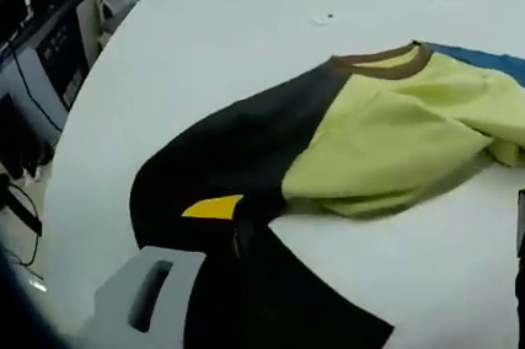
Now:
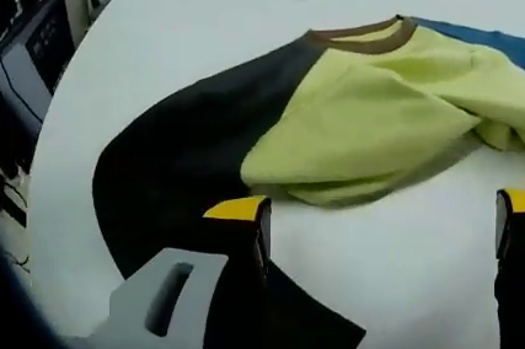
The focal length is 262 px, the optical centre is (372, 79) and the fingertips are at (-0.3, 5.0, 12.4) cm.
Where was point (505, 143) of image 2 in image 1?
[514, 160]
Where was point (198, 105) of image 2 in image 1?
[234, 127]
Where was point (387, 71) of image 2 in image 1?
[411, 98]
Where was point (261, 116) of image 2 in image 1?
[294, 137]
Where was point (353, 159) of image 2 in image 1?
[380, 175]
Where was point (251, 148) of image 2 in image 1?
[289, 166]
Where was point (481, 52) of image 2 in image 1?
[492, 77]
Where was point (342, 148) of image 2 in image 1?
[371, 166]
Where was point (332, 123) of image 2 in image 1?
[363, 144]
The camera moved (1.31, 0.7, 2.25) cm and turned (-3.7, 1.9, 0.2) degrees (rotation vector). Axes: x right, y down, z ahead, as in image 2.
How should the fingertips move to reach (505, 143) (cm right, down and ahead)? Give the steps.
Match in image 1: (514, 160)
Lens distortion: too large to triangulate
Depth ≈ 19.1 cm
Right of the camera ≈ 11.0 cm
Down from the camera ≈ 5.2 cm
Offset = (right, down, depth) - fingertips = (11.0, 5.2, 19.1) - (-0.3, 5.0, 12.4) = (11.3, 0.2, 6.7) cm
Would the fingertips close on that exact spot? no
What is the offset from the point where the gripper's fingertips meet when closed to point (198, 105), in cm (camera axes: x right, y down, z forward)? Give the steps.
Match in image 1: (234, 127)
Lens distortion: too large to triangulate
Depth ≈ 16.6 cm
Right of the camera ≈ -13.2 cm
Down from the camera ≈ 1.9 cm
Offset = (right, down, depth) - fingertips = (-13.2, 1.9, 16.6) - (-0.3, 5.0, 12.4) = (-12.9, -3.1, 4.2) cm
Would the fingertips close on that exact spot? no
